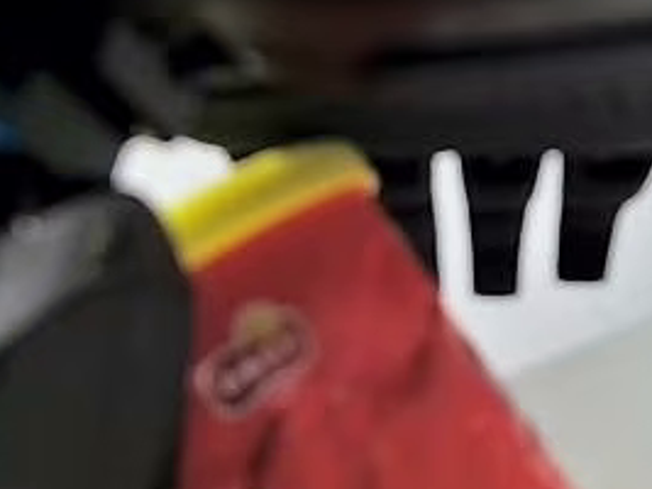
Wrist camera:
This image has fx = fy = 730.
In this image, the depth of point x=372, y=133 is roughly 8 cm.
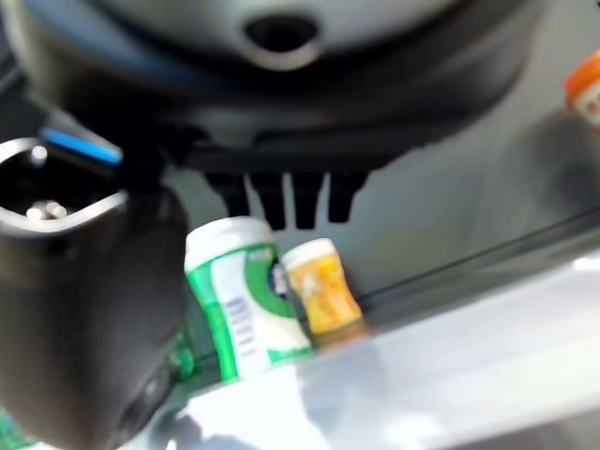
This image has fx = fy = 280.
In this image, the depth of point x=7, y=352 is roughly 6 cm.
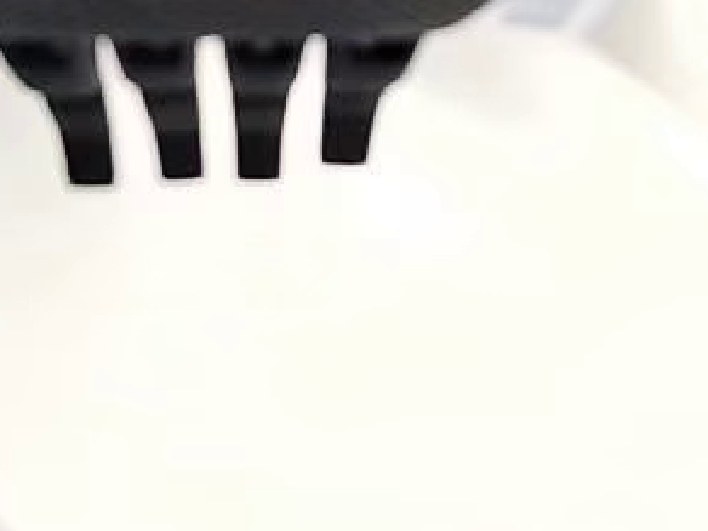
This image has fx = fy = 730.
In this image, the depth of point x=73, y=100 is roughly 12 cm.
